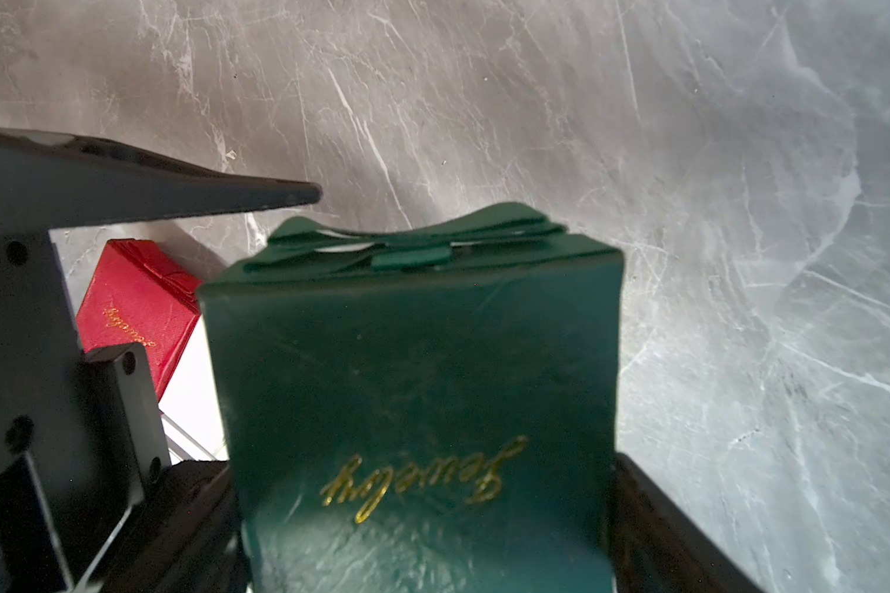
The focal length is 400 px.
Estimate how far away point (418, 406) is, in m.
0.081
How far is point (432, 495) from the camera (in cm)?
8.4
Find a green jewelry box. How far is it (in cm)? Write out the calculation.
Position in the image: (416, 357)
Edges: (220, 407), (615, 407)
Size in the image = 615 - 220 = 395 px
Physical size ≈ 8.1 cm
Depth = focal length · physical size / size in the image = 400 · 8.1 / 395 = 8.2 cm
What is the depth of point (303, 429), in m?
0.080
